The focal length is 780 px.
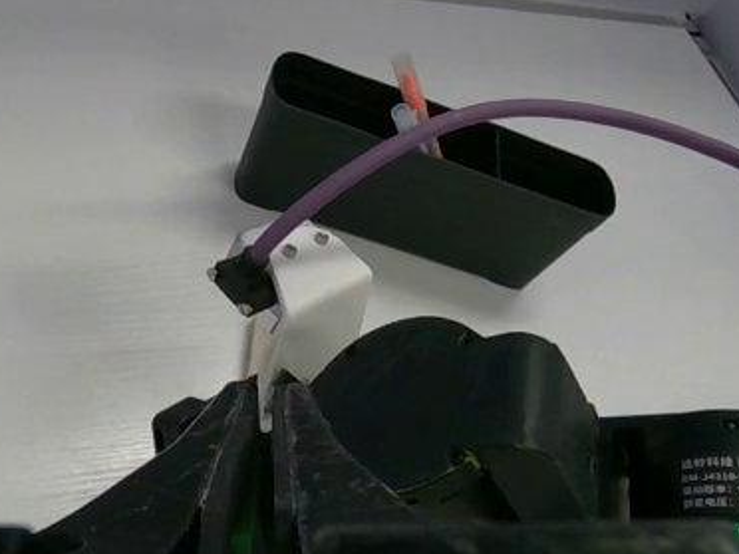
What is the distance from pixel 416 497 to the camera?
191mm

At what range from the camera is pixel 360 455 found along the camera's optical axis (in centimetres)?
20.2

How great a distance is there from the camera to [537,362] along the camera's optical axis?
0.21 m

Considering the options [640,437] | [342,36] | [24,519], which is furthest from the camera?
[342,36]

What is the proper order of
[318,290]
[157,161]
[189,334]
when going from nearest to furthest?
[318,290] < [189,334] < [157,161]

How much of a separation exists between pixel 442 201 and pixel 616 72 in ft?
1.30

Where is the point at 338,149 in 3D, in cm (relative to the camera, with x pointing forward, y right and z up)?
(47.6, -1.9, 7.7)

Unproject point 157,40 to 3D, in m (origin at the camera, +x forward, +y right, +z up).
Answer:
(0.580, -0.160, 0.178)

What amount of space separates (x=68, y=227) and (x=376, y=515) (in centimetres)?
42.7

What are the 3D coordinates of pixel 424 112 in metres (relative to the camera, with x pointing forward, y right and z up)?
(0.494, 0.033, 0.102)

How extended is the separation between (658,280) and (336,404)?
50.7cm

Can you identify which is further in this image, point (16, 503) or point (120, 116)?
point (120, 116)

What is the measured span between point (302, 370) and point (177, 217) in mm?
233

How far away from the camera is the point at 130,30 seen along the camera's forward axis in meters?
0.57

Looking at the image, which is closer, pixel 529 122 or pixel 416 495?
pixel 416 495

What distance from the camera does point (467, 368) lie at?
8.16 inches

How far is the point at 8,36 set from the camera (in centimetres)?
52.4

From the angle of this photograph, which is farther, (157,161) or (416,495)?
(157,161)

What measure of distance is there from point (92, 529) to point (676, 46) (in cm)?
93.4

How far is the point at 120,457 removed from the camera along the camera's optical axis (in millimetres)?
400

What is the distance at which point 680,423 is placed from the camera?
0.25 meters

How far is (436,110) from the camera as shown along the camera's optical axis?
1.668ft

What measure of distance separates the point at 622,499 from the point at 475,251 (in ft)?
1.05
